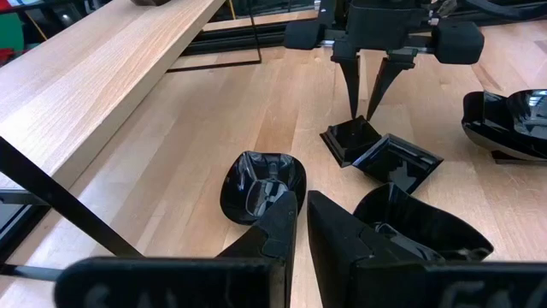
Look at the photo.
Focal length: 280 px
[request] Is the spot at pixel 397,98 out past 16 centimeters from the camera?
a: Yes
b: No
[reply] a
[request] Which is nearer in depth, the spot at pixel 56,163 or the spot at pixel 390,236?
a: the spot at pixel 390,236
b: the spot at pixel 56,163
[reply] b
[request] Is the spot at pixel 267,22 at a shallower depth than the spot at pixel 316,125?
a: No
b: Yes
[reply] a
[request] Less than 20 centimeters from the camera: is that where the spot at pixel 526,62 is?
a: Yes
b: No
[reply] b
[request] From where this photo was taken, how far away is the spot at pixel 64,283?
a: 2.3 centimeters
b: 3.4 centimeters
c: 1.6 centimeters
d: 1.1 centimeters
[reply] b
